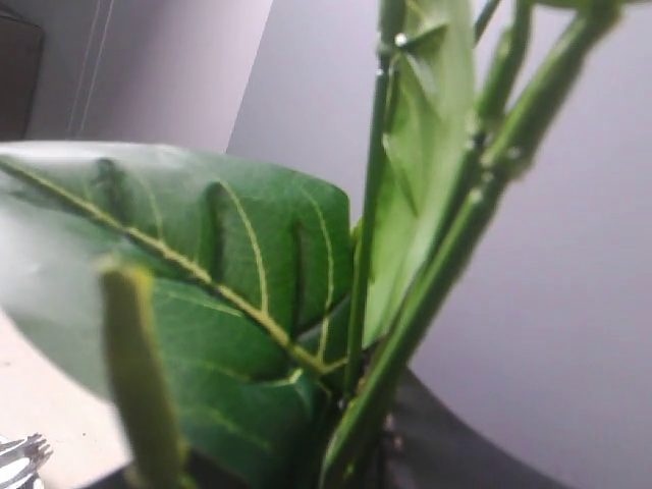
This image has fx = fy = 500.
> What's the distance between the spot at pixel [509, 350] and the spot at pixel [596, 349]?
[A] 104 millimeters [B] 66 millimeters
A
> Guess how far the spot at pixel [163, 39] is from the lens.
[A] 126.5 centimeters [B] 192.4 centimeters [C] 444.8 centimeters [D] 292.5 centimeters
A
